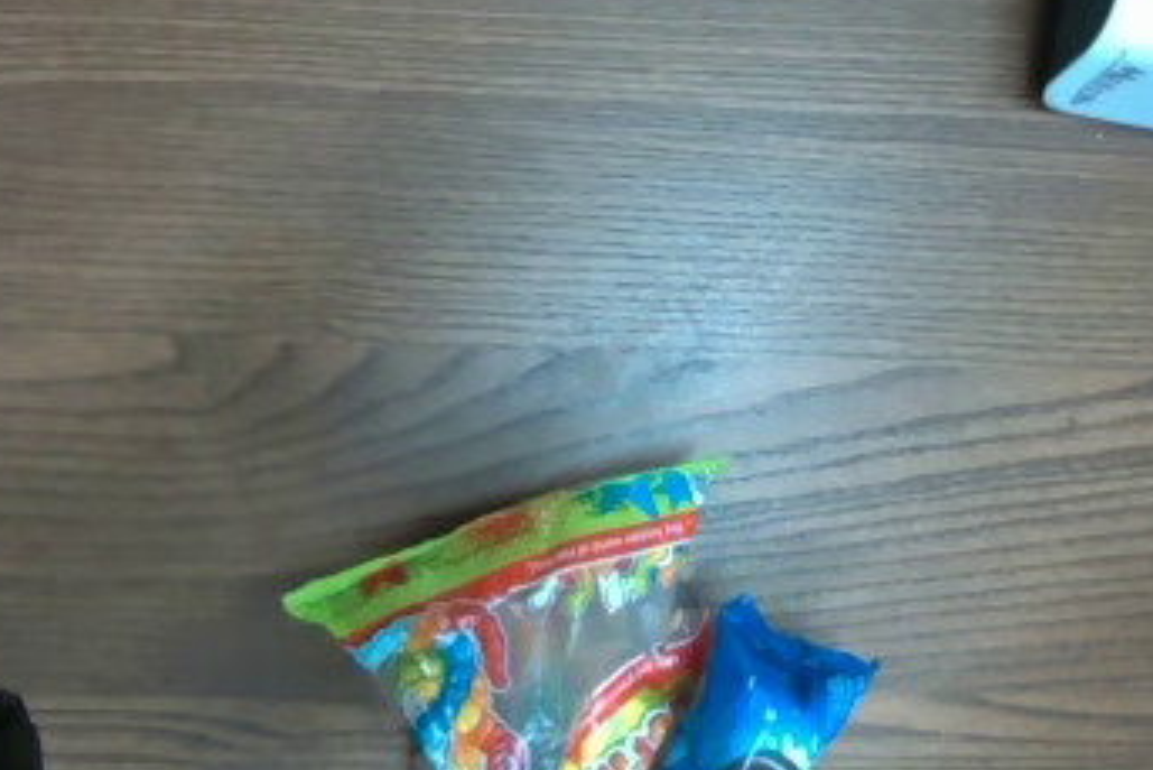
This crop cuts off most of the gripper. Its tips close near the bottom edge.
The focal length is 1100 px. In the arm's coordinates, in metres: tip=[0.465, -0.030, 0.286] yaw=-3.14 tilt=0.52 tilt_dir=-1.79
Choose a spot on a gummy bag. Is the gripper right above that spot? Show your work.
Gummy bag: at (522, 630)
Going straight down, the gripper lands at: (493, 512)
Gap right in the image ≈ 0.008 m
Gap up in the image ≈ -0.033 m
Image right, in the arm's axes = (cos(yaw), sin(yaw)) = (cos(-3.14), sin(-3.14)) = (-1.000, -0.002)
Image up, in the arm's axes = (-sin(yaw), cos(yaw)) = (0.002, -1.000)
Move = gap right × image right + gap up × image up = 0.008 × (-1.000, -0.002) + (-0.033) × (0.002, -1.000) = (-0.008, 0.033) m
New position = tip + move = (0.465, -0.030) + (-0.008, 0.033) = (0.457, 0.003) m
Length of the move = √((-0.008)² + 0.033²) = 0.034 m
Lined up (within 0.02 m)? 0.034 ≥ 0.02, so no
